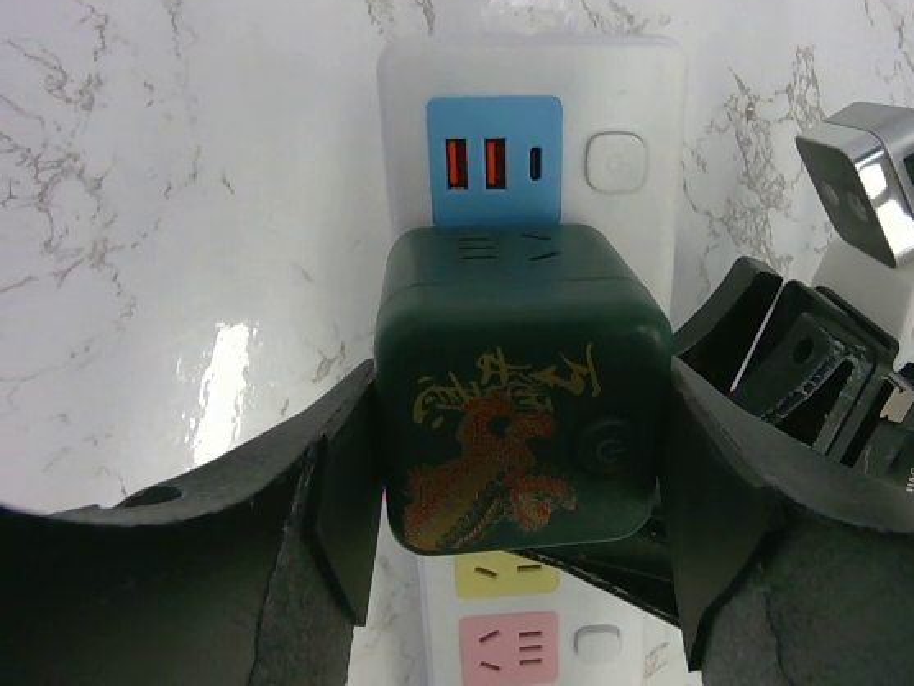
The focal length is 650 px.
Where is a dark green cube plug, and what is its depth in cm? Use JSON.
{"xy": [522, 342], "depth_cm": 11.4}
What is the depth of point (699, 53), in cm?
32.4
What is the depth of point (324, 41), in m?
0.267
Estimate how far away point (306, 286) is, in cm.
26.4
